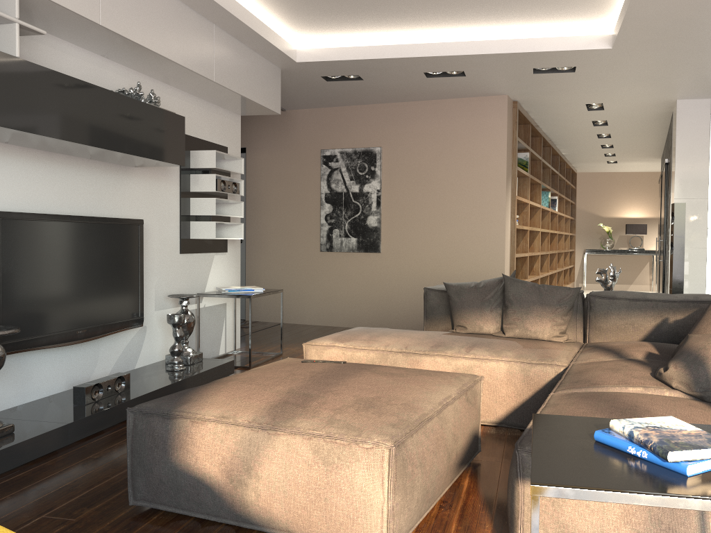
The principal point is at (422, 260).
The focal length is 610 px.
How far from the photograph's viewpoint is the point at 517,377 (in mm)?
3151

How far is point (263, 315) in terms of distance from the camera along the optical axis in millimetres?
7324

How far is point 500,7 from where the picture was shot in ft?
14.5

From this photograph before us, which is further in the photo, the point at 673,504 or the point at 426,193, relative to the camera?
the point at 426,193

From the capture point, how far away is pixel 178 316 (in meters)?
4.04

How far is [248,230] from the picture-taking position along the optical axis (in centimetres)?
737

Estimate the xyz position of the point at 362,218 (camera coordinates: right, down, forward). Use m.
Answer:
(-0.67, -0.47, 6.81)

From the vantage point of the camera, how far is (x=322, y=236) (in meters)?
6.99

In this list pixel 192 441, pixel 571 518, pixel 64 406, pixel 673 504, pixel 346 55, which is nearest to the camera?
pixel 673 504

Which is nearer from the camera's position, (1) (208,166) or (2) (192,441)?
(2) (192,441)

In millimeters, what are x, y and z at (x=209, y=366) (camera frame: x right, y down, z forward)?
(-1466, 731, 4195)

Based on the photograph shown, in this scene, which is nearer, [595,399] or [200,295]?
[595,399]

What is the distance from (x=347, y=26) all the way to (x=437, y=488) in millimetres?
3819

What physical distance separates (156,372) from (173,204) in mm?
1255

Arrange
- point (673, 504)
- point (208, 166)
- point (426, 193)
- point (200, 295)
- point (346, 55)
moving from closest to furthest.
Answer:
point (673, 504) → point (200, 295) → point (208, 166) → point (346, 55) → point (426, 193)

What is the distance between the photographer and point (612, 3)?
432 centimetres

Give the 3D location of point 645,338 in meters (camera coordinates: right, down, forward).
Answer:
(1.30, 0.46, 3.58)

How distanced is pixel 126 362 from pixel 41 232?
1.20 metres

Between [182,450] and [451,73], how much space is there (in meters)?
4.28

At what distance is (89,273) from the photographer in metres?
3.48

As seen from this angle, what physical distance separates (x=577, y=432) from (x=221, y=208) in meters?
4.34

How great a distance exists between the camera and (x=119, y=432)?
122 inches

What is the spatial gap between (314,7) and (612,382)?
11.3 ft
